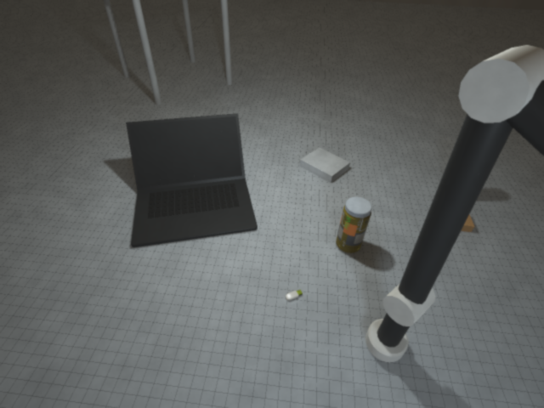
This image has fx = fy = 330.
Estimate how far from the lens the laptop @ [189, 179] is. About 41.4 inches.
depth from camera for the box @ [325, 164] About 44.2 inches.
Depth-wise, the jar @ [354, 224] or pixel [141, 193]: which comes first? The jar @ [354, 224].
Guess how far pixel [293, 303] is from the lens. About 30.1 inches.
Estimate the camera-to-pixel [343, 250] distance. About 34.3 inches.
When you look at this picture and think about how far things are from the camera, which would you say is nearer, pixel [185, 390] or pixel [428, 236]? Pixel [428, 236].
